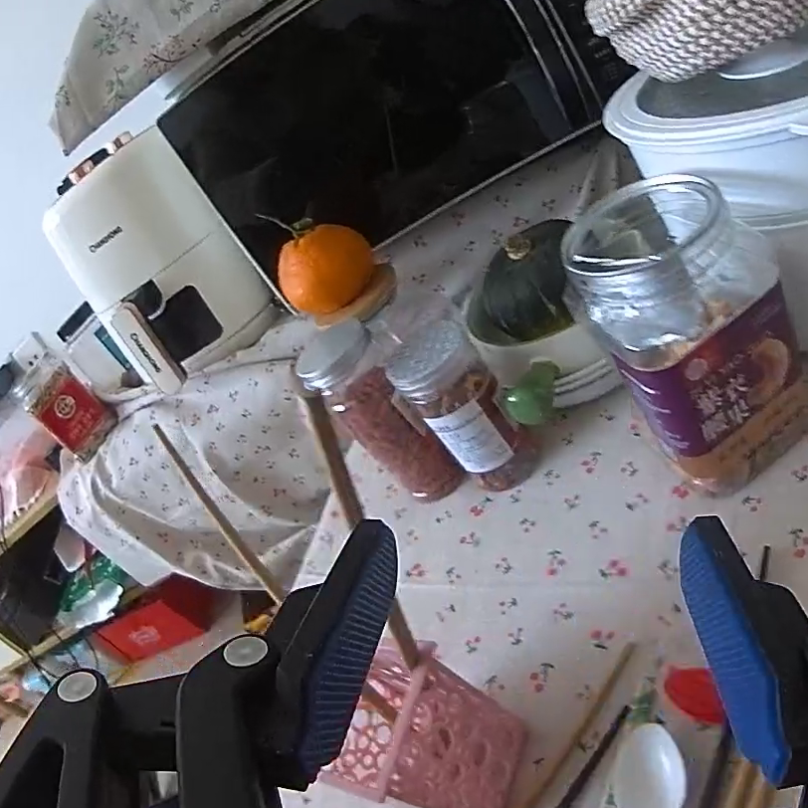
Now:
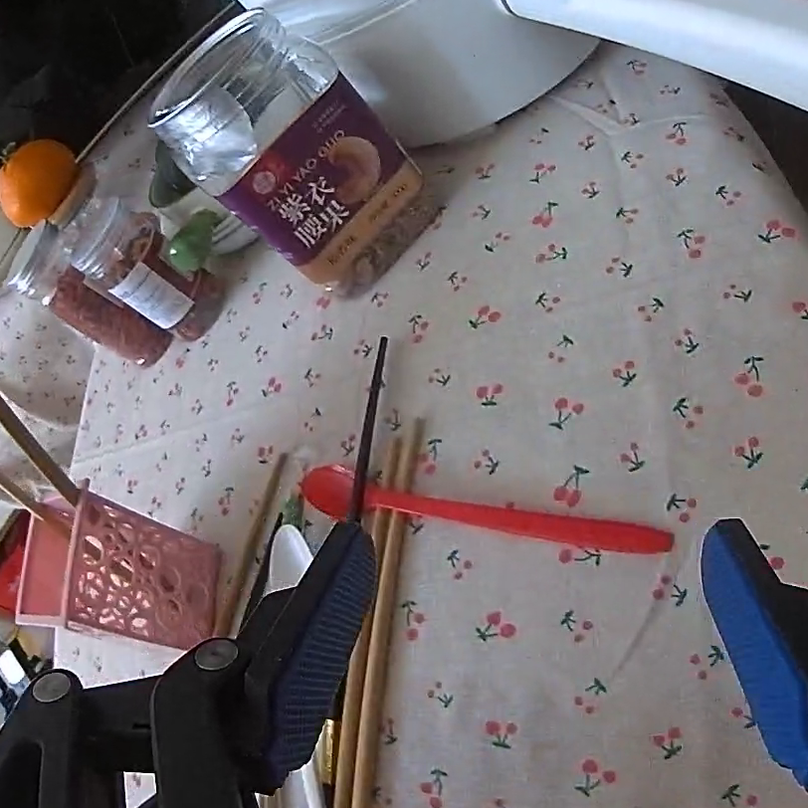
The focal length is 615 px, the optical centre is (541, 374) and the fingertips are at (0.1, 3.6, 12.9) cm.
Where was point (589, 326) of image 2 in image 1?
out of view
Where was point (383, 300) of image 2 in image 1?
[757, 505]
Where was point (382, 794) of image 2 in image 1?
out of view
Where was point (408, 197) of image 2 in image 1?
[796, 406]
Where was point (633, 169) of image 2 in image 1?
out of view
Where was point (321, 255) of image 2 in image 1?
[714, 451]
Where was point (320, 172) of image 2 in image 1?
[742, 369]
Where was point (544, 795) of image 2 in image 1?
out of view
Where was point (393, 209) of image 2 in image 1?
[782, 416]
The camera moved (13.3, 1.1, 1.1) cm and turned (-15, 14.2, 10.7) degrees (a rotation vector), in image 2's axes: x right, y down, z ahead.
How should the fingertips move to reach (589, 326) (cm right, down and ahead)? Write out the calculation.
Match in image 1: out of view, so can't triangulate
Depth: about 28.3 cm
Right of the camera = (x - centre x) * depth / focal length = (589 - 541) * 28.3 / 615 = 2.2 cm
Down from the camera = (y - centre y) * depth / focal length = (326 - 374) * 28.3 / 615 = -2.2 cm
From the fingertips = (right, down, depth) - fingertips = (2.2, -2.2, 28.3) - (0.1, 3.6, 12.9) = (2.1, -5.8, 15.4) cm
Between the fingers? no
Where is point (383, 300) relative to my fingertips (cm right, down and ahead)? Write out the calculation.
Match in image 1: (757, 505)
Lens distortion: too large to triangulate
Depth: about 34.8 cm
Right of the camera: about -9.2 cm
Down from the camera: about -4.4 cm
From the fingertips = (right, down, depth) - fingertips = (-9.2, -4.4, 34.8) - (0.1, 3.6, 12.9) = (-9.3, -8.0, 21.9) cm
Between the fingers? no
